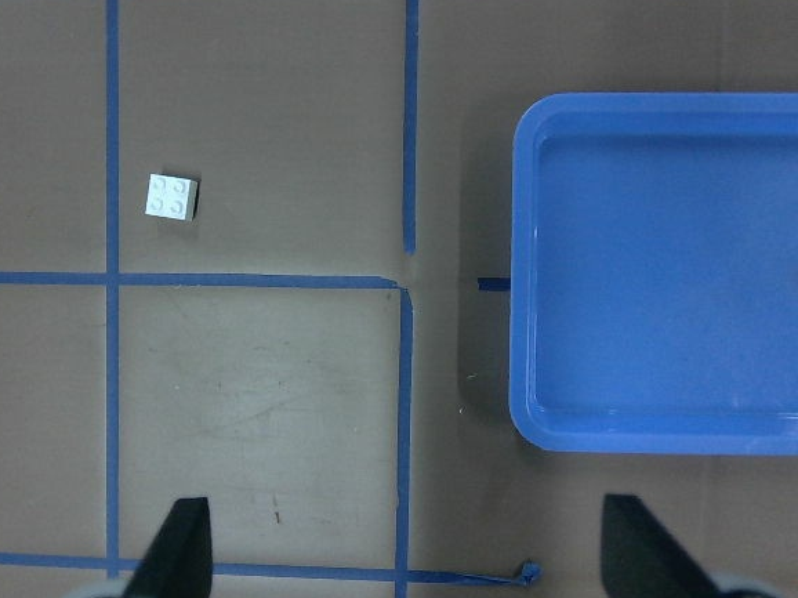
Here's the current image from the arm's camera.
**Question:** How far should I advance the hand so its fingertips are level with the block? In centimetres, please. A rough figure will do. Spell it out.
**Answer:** thirty-six centimetres

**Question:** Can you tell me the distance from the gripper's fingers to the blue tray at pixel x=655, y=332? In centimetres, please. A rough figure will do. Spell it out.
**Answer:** forty centimetres

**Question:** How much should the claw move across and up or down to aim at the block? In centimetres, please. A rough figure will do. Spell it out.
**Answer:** left: sixteen centimetres / up: eight centimetres

